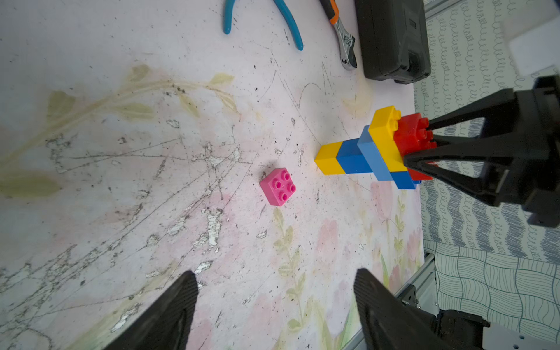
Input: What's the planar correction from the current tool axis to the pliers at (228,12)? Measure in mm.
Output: left: 51 millimeters, up: 134 millimeters
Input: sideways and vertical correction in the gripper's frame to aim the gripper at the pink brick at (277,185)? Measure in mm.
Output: right: 1 millimeter / down: 28 millimeters
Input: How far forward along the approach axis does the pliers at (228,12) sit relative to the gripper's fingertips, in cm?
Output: approx. 19.7 centimeters
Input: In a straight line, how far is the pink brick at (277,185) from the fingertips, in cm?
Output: approx. 13.4 centimeters
